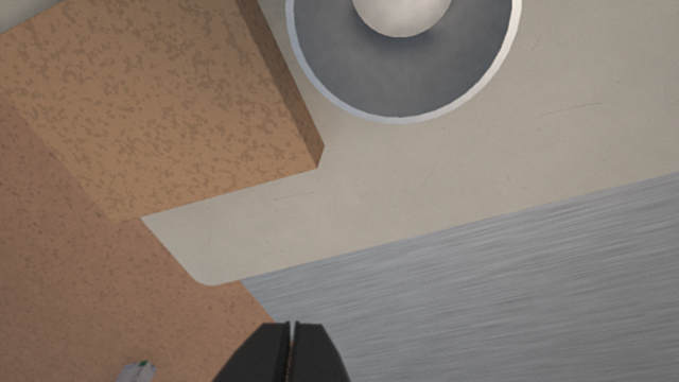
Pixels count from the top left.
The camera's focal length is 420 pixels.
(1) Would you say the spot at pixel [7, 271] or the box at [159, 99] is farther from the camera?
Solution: The spot at pixel [7, 271]
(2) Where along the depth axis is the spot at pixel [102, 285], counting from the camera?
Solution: 155.1 centimetres
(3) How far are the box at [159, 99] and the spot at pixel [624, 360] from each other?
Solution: 41.2 centimetres
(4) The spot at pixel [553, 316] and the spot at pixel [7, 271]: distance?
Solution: 189.1 centimetres
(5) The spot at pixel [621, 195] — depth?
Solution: 26.7 centimetres
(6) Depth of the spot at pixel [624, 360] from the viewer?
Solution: 35.7 centimetres
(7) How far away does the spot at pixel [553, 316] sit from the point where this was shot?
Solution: 33.9 centimetres
